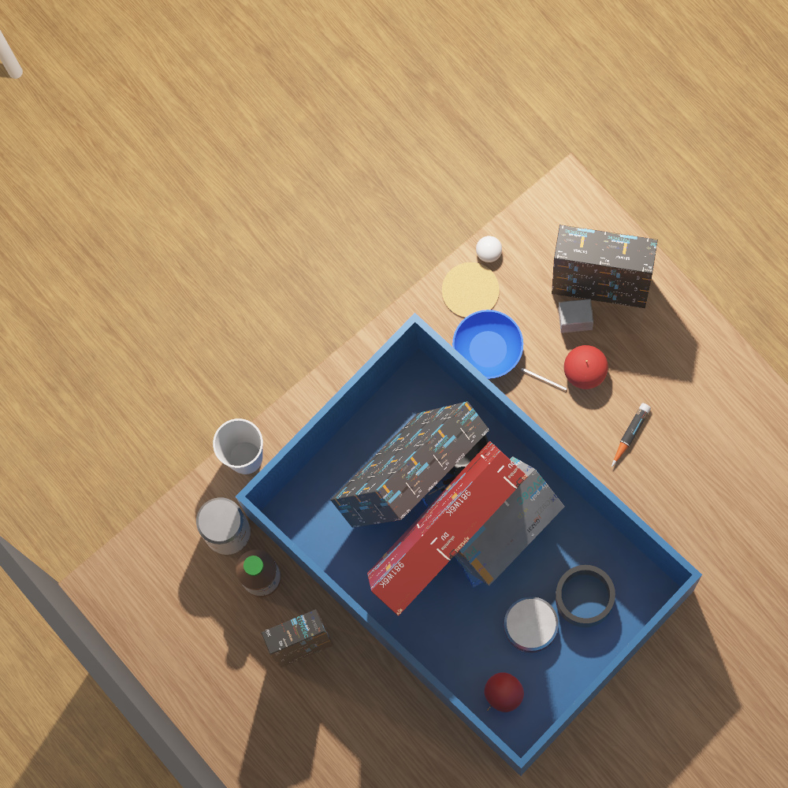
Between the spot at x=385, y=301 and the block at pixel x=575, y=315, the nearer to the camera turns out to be the block at pixel x=575, y=315.
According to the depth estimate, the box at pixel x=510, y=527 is 11.9 feet from the camera.
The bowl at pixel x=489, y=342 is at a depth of 12.6 feet.
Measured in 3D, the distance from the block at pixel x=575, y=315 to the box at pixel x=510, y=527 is 1.3 feet.
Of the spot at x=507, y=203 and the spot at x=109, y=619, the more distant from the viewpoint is the spot at x=507, y=203.
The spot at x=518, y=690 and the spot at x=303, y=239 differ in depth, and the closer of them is the spot at x=518, y=690.
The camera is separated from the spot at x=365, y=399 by 12.5 feet.
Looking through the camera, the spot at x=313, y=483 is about 12.5 feet away.
